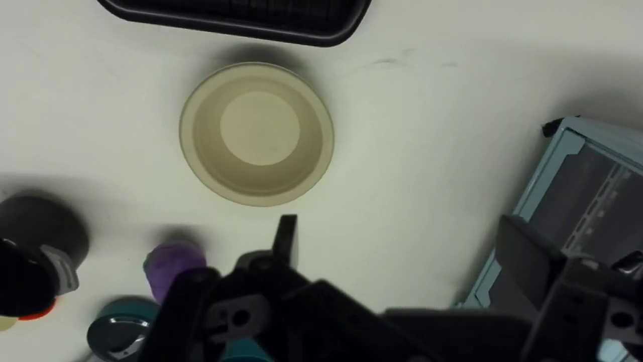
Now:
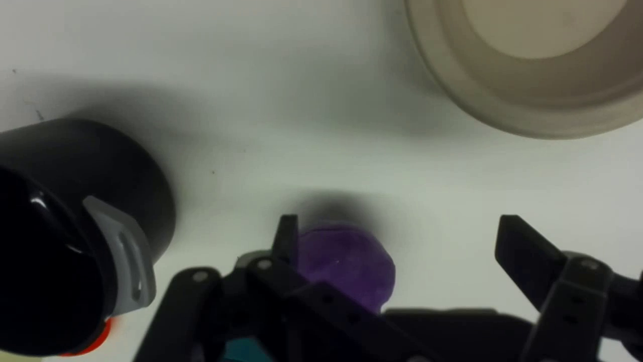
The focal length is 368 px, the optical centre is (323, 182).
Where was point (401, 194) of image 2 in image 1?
[212, 223]
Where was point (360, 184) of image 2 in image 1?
[190, 220]
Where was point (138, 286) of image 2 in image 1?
[70, 281]
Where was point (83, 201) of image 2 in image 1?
[40, 247]
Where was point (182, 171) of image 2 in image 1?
[90, 217]
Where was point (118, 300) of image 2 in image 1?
[60, 289]
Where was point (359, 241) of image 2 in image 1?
[183, 251]
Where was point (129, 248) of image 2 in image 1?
[63, 266]
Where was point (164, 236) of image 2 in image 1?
[81, 253]
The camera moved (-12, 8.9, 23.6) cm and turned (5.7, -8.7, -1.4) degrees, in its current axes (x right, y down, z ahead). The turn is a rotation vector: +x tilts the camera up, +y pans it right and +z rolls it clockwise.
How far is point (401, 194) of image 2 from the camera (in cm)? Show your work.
In image 1: (212, 223)
Lens distortion: small
Corrected for the turn = (212, 223) rotated by (-5.7, 8.7, 1.4) degrees = (268, 257)
Parallax in x = 268 - 401 = -133 px
Pixels from centre = 268 - 323 = -55 px
Depth = (focal length · move right - pixels from centre · move ahead) / parallax = (368 · (-12) - (-55) · 23.6) / (-133) = (-4416 - (-1298)) / (-133) = -3118 / (-133) = 23.4 cm
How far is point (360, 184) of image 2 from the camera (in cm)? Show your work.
In image 1: (190, 220)
Lens distortion: small
Corrected for the turn = (190, 220) rotated by (-5.7, 8.7, 1.4) degrees = (248, 253)
Parallax in x = 248 - 360 = -112 px
Pixels from centre = 248 - 323 = -75 px
Depth = (focal length · move right - pixels from centre · move ahead) / parallax = (368 · (-12) - (-75) · 23.6) / (-112) = (-4416 - (-1770)) / (-112) = -2646 / (-112) = 23.6 cm
